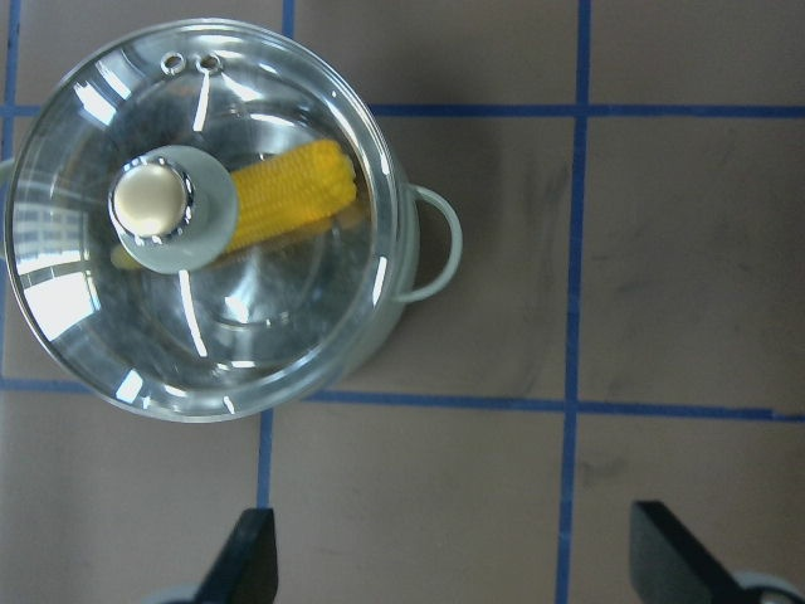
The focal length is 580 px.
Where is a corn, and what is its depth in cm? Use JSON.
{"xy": [296, 194], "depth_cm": 38.0}
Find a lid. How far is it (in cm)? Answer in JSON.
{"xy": [253, 327], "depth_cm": 42.4}
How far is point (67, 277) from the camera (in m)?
0.370
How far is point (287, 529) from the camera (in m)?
0.470
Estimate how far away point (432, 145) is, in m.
0.466
